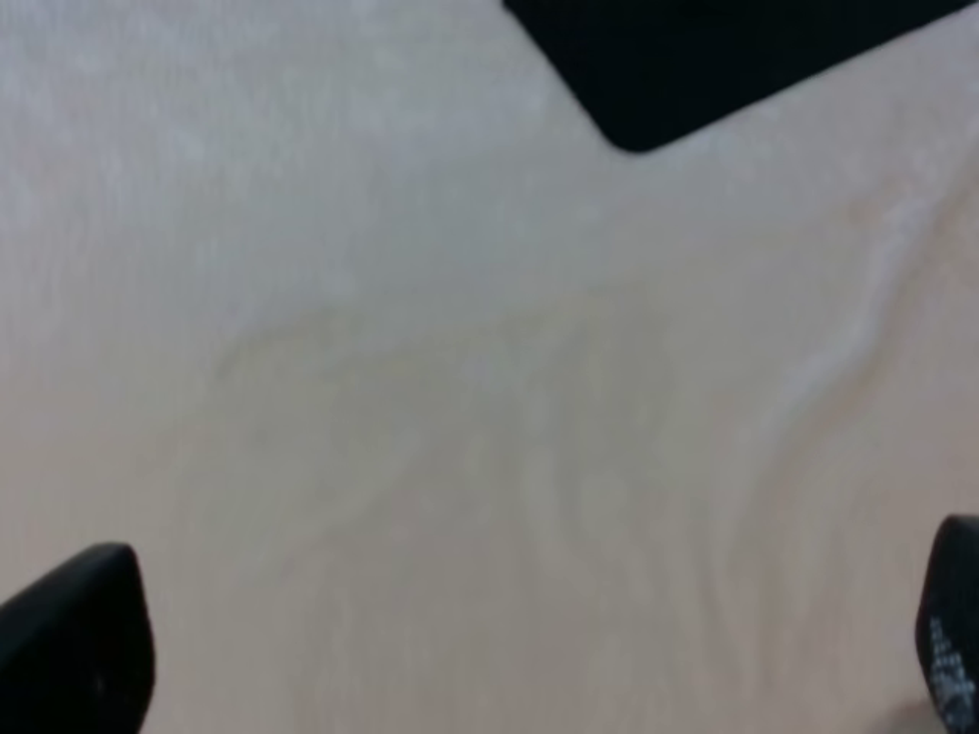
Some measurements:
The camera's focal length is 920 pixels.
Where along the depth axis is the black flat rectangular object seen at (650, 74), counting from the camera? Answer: around 17.6 inches
